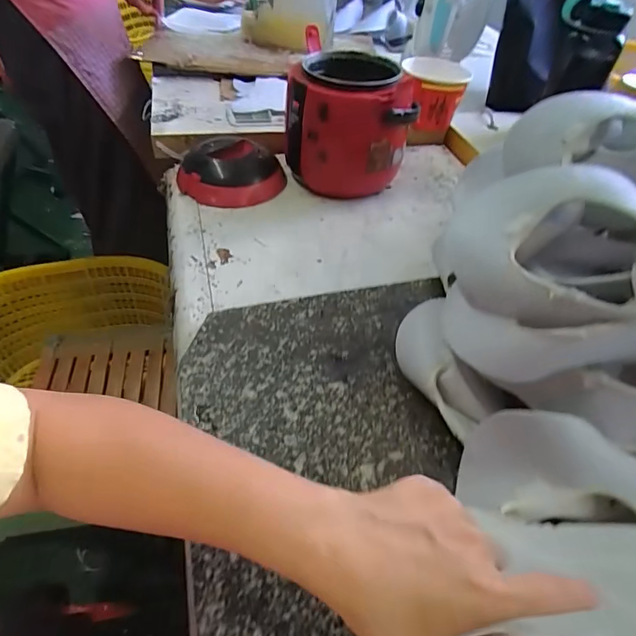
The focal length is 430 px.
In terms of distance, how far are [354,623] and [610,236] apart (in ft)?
1.19

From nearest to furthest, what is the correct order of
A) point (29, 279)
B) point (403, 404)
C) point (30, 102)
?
point (403, 404) < point (30, 102) < point (29, 279)

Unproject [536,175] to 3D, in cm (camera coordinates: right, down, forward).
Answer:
(18.6, -12.1, 37.0)

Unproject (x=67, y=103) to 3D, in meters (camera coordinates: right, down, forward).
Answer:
(-0.539, -0.461, 0.933)

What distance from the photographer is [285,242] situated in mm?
589

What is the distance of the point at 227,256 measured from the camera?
1.846 feet

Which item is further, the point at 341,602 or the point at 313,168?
the point at 313,168

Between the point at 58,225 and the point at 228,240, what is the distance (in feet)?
5.05

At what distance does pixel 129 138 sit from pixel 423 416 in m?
0.86

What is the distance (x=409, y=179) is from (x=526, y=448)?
0.52 metres

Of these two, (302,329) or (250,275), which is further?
(250,275)

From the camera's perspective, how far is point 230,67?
2.777 ft

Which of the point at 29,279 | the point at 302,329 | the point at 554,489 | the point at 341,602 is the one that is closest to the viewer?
the point at 341,602

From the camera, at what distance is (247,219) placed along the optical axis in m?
0.61

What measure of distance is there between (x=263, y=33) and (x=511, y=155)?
2.348 feet

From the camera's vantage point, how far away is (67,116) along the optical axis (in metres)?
0.97

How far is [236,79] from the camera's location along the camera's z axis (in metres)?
0.84

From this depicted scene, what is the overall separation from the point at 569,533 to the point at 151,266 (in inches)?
42.99

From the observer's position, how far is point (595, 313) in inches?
11.54

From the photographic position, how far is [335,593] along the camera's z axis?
0.642ft

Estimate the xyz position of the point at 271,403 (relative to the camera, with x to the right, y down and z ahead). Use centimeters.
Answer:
(-4.3, 7.8, 40.0)

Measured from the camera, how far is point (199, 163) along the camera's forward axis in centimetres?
64.7

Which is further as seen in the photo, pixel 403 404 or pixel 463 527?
pixel 403 404
